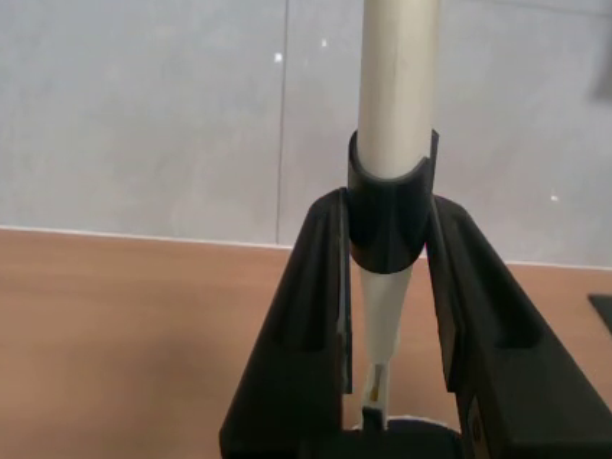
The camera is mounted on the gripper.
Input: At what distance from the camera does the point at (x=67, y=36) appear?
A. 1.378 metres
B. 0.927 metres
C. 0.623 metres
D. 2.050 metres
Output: C
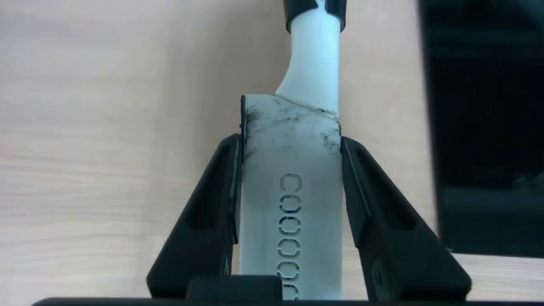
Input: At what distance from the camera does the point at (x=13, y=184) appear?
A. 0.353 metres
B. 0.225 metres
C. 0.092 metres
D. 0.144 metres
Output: B
